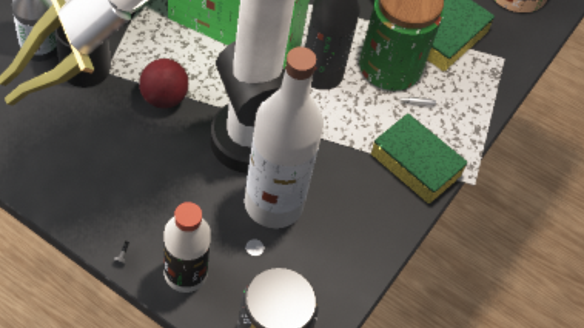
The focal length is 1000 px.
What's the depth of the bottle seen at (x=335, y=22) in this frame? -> 1.26 m
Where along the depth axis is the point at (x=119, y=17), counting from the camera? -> 0.97 m
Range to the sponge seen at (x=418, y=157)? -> 1.30 m
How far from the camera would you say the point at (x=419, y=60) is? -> 1.34 m
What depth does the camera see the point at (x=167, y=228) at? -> 1.12 m
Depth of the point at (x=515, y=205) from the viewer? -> 2.35 m
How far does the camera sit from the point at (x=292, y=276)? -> 1.11 m
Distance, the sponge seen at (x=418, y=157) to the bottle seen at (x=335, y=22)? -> 0.20 m
